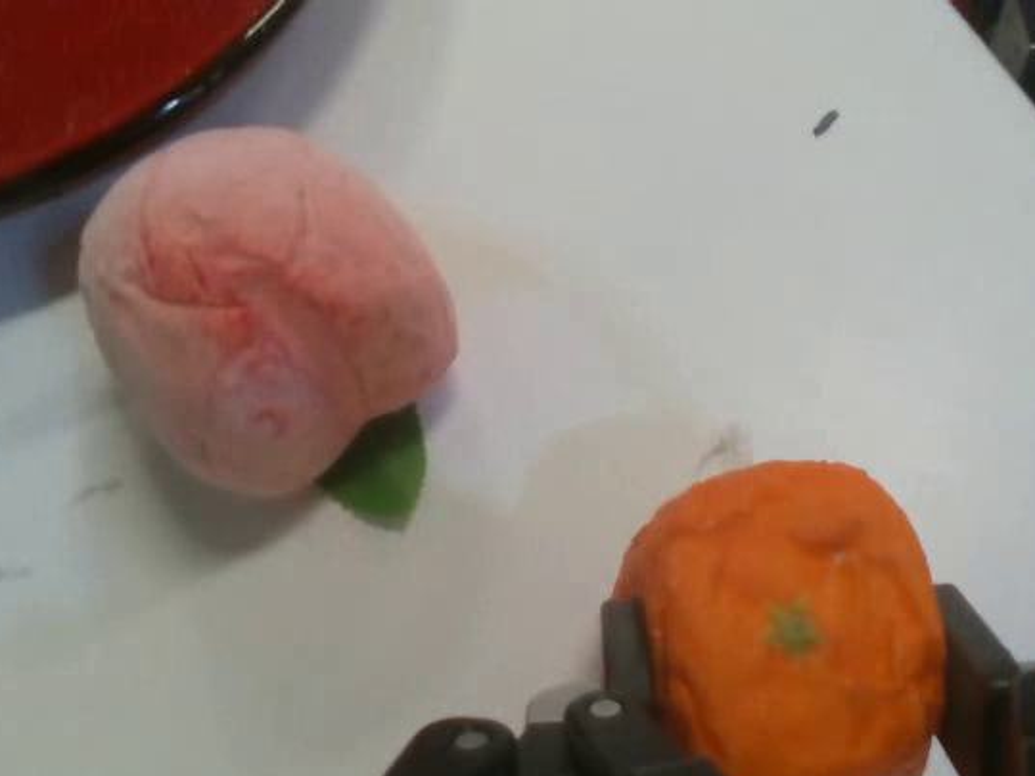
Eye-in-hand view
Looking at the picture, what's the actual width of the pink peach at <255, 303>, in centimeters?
6.2 centimeters.
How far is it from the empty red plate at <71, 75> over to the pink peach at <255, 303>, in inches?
5.1 inches.
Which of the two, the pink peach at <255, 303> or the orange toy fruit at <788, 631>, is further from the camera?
The pink peach.
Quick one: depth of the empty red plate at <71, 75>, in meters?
0.295 meters.
